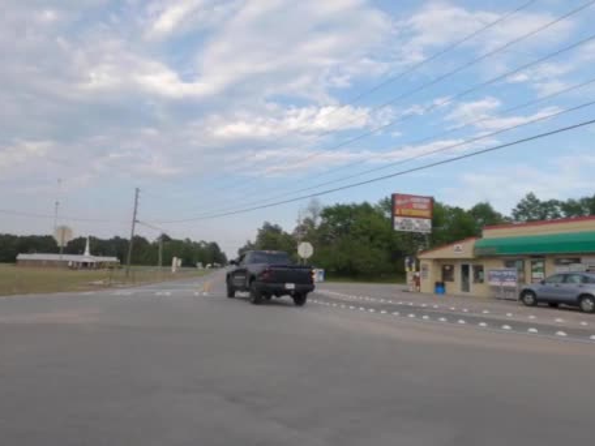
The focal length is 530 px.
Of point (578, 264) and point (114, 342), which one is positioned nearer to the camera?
point (114, 342)

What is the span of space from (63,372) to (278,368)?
9.18ft

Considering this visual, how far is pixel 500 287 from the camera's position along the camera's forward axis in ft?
96.8

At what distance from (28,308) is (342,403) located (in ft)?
43.5

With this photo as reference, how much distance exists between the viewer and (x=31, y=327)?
36.1 feet

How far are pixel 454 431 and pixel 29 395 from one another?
4335 mm

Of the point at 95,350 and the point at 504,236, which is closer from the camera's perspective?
the point at 95,350

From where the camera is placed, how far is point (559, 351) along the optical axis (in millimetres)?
9861

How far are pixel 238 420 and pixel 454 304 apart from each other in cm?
2051

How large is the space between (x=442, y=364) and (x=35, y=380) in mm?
5552

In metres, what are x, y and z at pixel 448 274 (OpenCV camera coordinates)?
(9.98, 3.42, 35.67)

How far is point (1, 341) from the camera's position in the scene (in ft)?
30.3

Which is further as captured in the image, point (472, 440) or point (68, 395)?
point (68, 395)

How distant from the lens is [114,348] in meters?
8.62

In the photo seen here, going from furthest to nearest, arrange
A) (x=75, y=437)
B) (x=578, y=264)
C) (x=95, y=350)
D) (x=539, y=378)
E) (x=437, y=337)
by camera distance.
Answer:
(x=578, y=264) > (x=437, y=337) > (x=95, y=350) > (x=539, y=378) > (x=75, y=437)

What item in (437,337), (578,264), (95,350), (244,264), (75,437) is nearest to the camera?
(75,437)

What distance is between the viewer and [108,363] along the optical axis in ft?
24.5

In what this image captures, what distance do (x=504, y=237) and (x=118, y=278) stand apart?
35659mm

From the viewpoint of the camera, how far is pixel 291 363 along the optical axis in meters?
7.76

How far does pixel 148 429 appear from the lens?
15.1ft

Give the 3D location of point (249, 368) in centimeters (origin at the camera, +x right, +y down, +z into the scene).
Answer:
(-65, 199, 731)

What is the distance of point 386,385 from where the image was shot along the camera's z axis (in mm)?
6526

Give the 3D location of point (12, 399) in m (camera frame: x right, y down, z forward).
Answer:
(-2.94, 1.83, 5.46)
